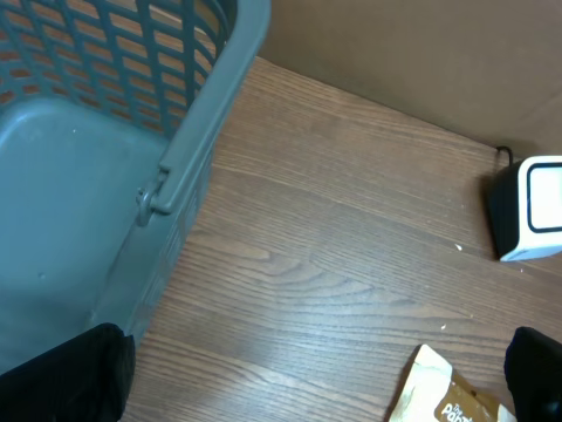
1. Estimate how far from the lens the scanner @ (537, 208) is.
43.5 cm
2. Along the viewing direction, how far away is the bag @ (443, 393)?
42.7 cm
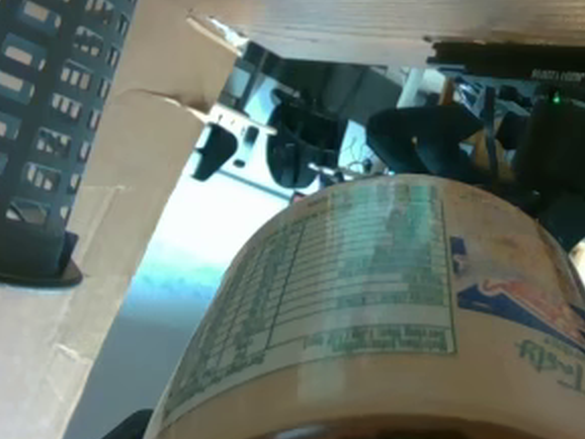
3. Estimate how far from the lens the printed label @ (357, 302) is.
8.0 cm
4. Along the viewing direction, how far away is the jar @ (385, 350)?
7.2 cm
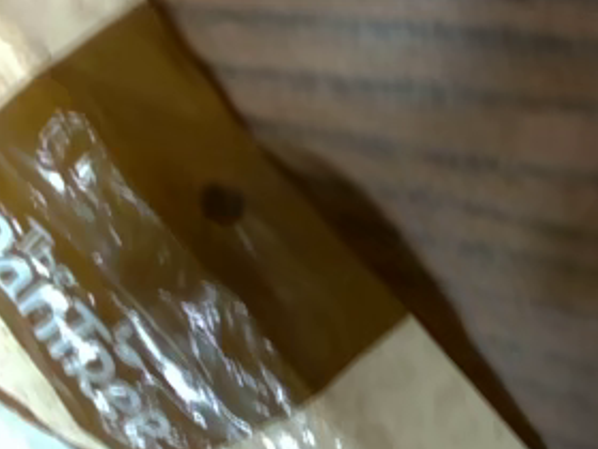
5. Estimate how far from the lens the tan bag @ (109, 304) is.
11.7 cm
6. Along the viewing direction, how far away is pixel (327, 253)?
11.7 cm
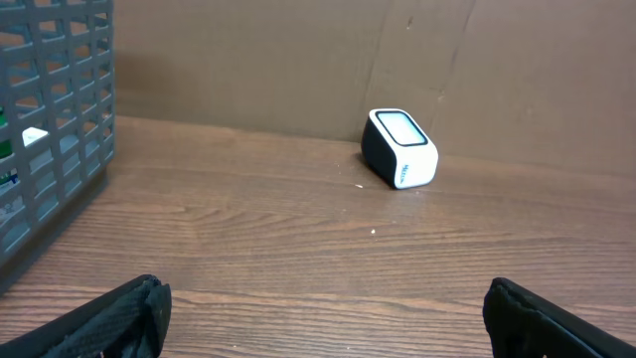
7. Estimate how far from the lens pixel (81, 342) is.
6.8 cm
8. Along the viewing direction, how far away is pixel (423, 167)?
50.9 cm
